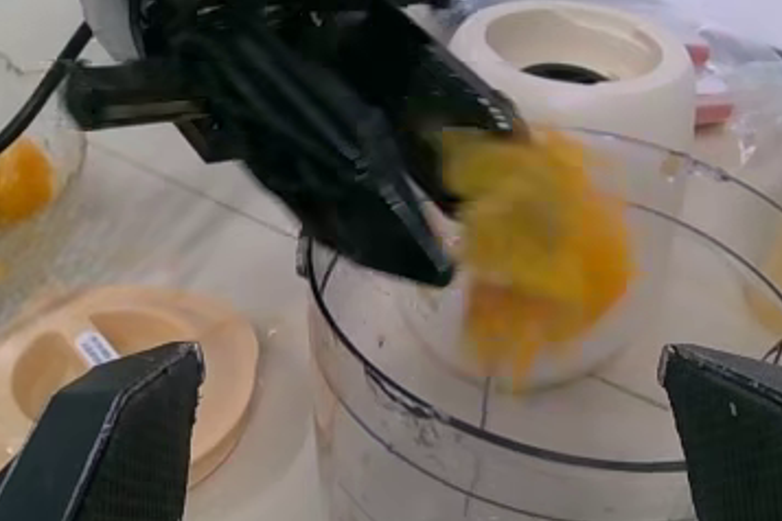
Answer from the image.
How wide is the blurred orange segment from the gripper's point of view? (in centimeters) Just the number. 3.3
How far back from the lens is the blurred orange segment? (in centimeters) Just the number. 15.7
